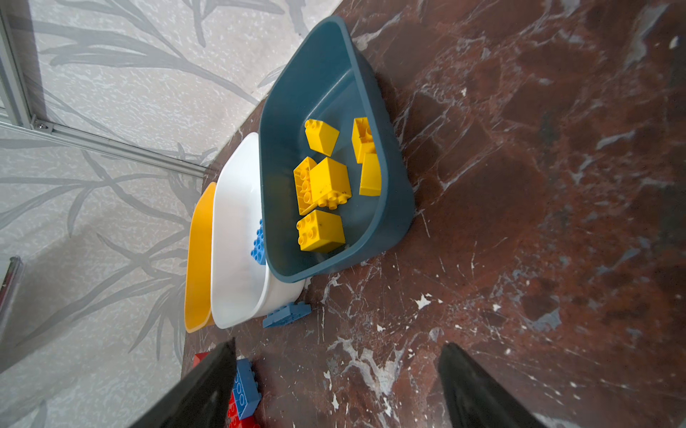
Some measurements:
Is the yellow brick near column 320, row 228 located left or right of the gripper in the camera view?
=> left
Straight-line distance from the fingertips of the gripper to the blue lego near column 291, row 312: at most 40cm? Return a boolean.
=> true
